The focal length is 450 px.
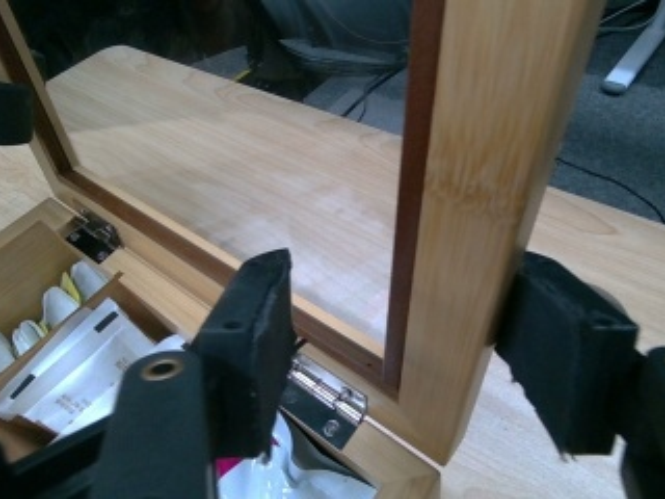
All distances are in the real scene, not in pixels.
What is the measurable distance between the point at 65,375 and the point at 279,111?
0.885 feet

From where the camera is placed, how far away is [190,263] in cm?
17.5

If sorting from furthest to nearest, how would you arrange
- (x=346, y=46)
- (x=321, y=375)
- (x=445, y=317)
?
(x=346, y=46), (x=321, y=375), (x=445, y=317)

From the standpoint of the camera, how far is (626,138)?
120.5 centimetres

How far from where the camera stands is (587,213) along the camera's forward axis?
0.265 metres

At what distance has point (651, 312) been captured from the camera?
21.9 cm

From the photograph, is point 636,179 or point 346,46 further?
point 346,46

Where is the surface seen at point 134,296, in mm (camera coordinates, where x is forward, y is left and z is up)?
(196, 84, -20)

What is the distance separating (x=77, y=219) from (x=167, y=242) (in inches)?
2.83

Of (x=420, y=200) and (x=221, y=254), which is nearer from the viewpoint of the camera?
(x=420, y=200)

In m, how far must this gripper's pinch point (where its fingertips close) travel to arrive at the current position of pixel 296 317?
0.041

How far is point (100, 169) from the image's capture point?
375mm

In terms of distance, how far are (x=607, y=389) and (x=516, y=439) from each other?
0.149m

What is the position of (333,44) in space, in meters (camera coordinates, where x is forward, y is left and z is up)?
(1.547, -0.005, 0.702)

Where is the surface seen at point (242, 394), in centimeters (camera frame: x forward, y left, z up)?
(7.1, 1.4, -2.3)

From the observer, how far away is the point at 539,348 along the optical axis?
7.6cm

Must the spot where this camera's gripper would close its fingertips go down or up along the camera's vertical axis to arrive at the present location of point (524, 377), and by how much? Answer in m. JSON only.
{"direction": "down", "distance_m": 0.017}

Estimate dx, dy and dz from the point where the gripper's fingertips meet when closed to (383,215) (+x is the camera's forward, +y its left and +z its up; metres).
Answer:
(0.180, -0.018, 0.029)

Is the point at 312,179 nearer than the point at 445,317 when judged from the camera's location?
No

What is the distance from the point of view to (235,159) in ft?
1.164

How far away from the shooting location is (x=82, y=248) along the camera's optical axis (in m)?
0.214

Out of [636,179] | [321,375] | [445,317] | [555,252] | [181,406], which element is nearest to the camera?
[181,406]

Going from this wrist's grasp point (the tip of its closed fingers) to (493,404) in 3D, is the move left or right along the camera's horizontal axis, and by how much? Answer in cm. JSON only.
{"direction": "right", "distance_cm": 6.0}

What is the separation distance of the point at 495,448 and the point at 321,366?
4.07 inches

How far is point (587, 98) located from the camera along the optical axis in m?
1.333

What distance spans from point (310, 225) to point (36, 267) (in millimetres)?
151
